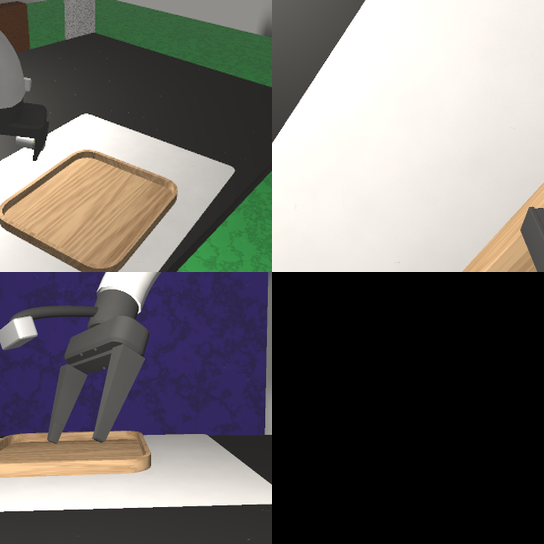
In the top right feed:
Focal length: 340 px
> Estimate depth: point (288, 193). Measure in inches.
Estimated at 7.7 inches.
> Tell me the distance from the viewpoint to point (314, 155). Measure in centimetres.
Its depth is about 19.0 centimetres.
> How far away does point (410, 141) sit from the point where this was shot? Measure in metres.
It's about 0.185 metres away.
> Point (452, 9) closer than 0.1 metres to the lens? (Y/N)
N
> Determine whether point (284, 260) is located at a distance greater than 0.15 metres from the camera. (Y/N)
Y
